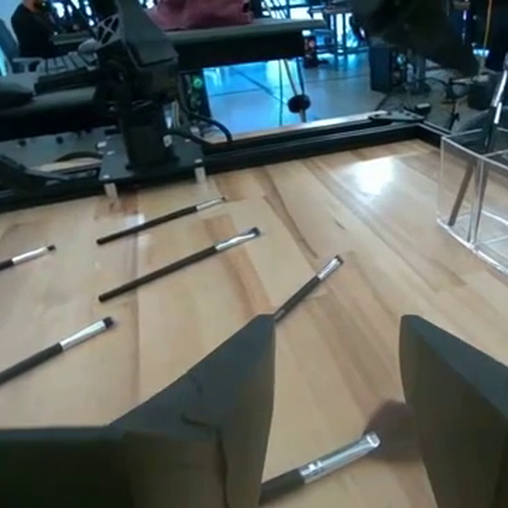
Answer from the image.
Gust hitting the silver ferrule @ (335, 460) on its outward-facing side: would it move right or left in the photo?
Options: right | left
left
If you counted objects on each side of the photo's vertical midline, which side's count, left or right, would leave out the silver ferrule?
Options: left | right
left
